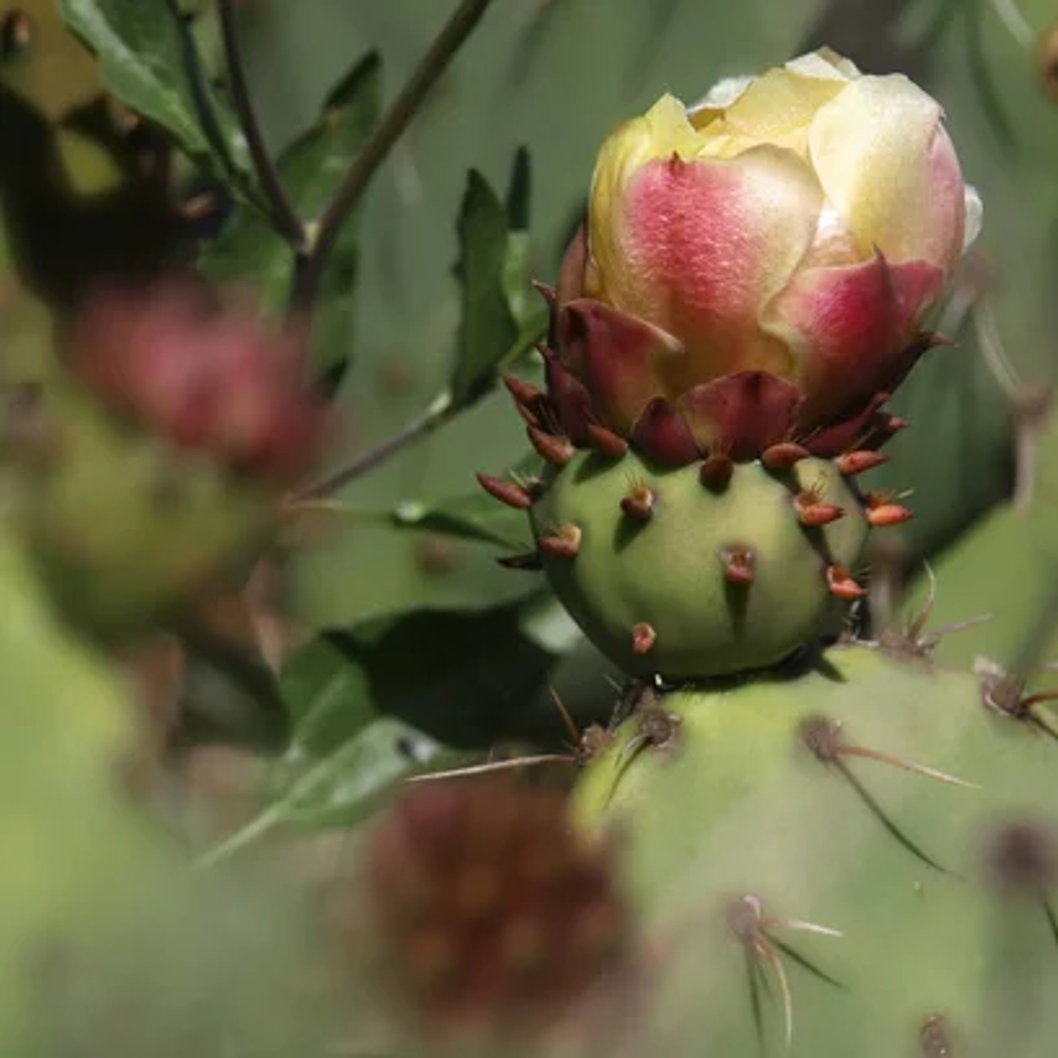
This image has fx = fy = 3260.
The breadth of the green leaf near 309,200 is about 1.4 cm.
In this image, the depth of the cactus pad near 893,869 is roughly 30.8 cm.
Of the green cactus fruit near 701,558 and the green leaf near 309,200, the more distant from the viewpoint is the green leaf.
